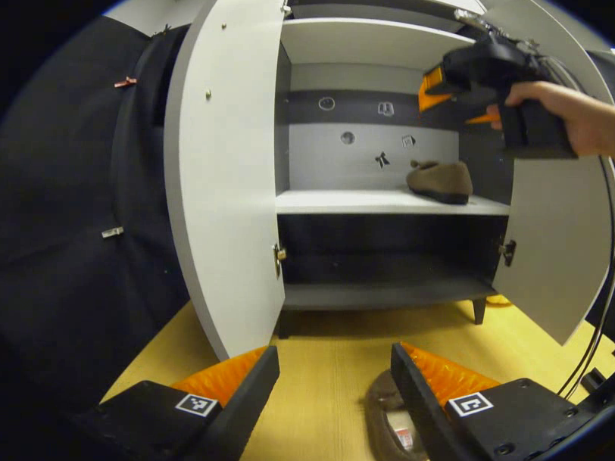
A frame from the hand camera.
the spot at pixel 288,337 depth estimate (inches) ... 19
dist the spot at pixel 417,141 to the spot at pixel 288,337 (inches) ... 26
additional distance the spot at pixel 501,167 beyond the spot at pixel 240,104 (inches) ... 6
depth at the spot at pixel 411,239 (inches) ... 26
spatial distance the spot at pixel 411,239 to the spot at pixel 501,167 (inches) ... 14
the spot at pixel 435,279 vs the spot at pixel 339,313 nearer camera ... spot at pixel 435,279
